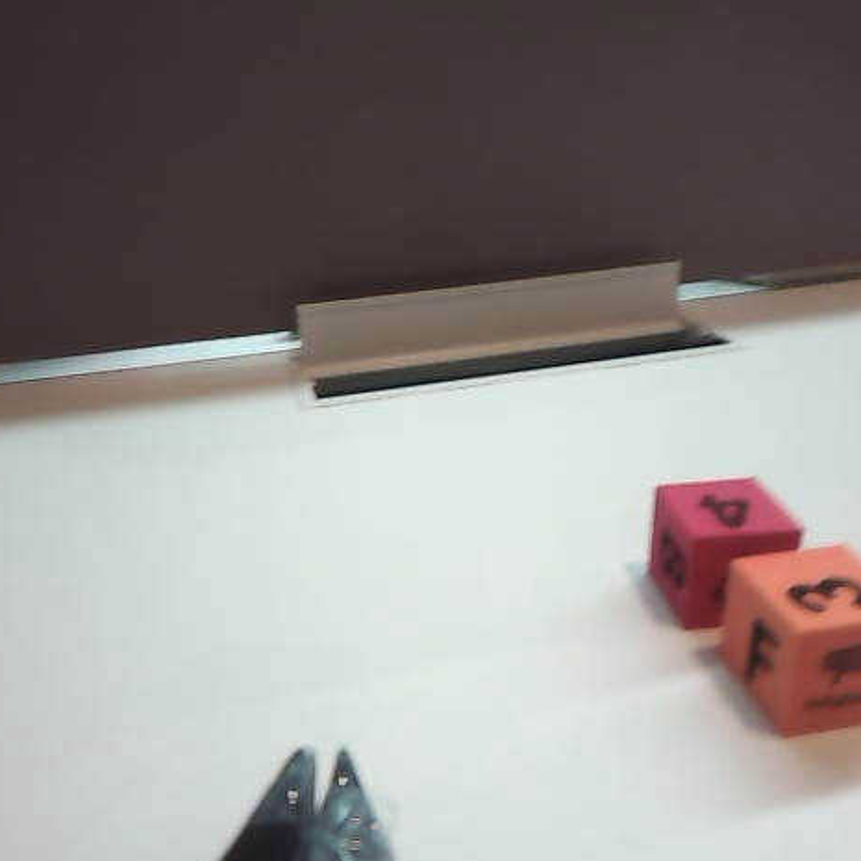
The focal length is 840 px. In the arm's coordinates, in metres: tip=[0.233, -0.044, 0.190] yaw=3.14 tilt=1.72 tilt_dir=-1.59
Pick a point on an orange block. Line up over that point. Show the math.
Orange block: at (819, 639)
Going straight down, the gripper lands: below the picture
Gap right in the picture ≈ 0.152 m
Gap up in the picture ≈ 0.192 m
Picture right, in the arm's axes = (cos(yaw), sin(yaw)) = (cos(3.14), sin(3.14)) = (-1.000, 0.002)
Picture up, in the arm's axes = (-sin(yaw), cos(yaw)) = (-0.002, -1.000)
Move = gap right × picture right + gap up × picture up = 0.152 × (-1.000, 0.002) + 0.192 × (-0.002, -1.000) = (-0.152, -0.192) m
New position = tip + move = (0.233, -0.044) + (-0.152, -0.192) = (0.081, -0.236) m
Length of the move = √((-0.152)² + (-0.192)²) = 0.245 m
Lined up already (within 0.02 m)? 0.245 ≥ 0.02, so no
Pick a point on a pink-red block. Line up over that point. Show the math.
Pink-red block: at (721, 545)
Going straight down, the gripper lands: below the picture
Gap right in the picture ≈ 0.140 m
Gap up in the picture ≈ 0.259 m
Picture right, in the arm's axes = (cos(yaw), sin(yaw)) = (cos(3.14), sin(3.14)) = (-1.000, 0.002)
Picture up, in the arm's axes = (-sin(yaw), cos(yaw)) = (-0.002, -1.000)
Move = gap right × picture right + gap up × picture up = 0.140 × (-1.000, 0.002) + 0.259 × (-0.002, -1.000) = (-0.141, -0.259) m
New position = tip + move = (0.233, -0.044) + (-0.141, -0.259) = (0.092, -0.303) m
Length of the move = √((-0.141)² + (-0.259)²) = 0.295 m
Lined up already (within 0.02 m)? 0.295 ≥ 0.02, so no
